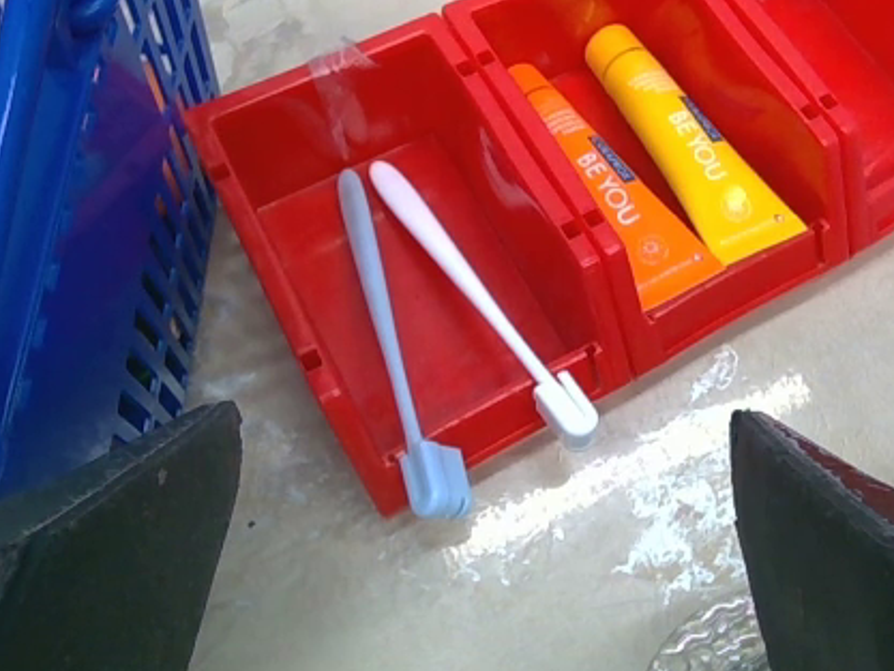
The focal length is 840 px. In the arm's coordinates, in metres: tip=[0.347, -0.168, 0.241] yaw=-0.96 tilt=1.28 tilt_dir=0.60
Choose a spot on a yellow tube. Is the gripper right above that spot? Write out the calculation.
Yellow tube: pixel (740, 219)
Going straight down, the gripper lands at: (487, 575)
Offset right in the image ≈ 0.111 m
Offset up in the image ≈ 0.147 m
Image right, in the arm's axes = (cos(yaw), sin(yaw)) = (cos(-0.96), sin(-0.96)) = (0.574, -0.819)
Image up, in the arm's axes = (-sin(yaw), cos(yaw)) = (0.819, 0.574)
Move = offset right × image right + offset up × image up = 0.111 × (0.574, -0.819) + 0.147 × (0.819, 0.574) = (0.184, -0.007) m
Goal = tip + move = (0.347, -0.168) + (0.184, -0.007) = (0.531, -0.175) m
Length of the move = √(0.184² + (-0.007)²) = 0.184 m
Lined up (within 0.02 m)? 0.184 ≥ 0.02, so no
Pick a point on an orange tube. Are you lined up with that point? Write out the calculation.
Orange tube: pixel (669, 260)
Going straight down, the gripper lands at: (487, 575)
Offset right in the image ≈ 0.078 m
Offset up in the image ≈ 0.126 m
Image right, in the arm's axes = (cos(yaw), sin(yaw)) = (cos(-0.96), sin(-0.96)) = (0.574, -0.819)
Image up, in the arm's axes = (-sin(yaw), cos(yaw)) = (0.819, 0.574)
Move = offset right × image right + offset up × image up = 0.078 × (0.574, -0.819) + 0.126 × (0.819, 0.574) = (0.148, 0.008) m
Goal = tip + move = (0.347, -0.168) + (0.148, 0.008) = (0.495, -0.160) m
Length of the move = √(0.148² + 0.008²) = 0.148 m
Lined up (within 0.02 m)? 0.148 ≥ 0.02, so no
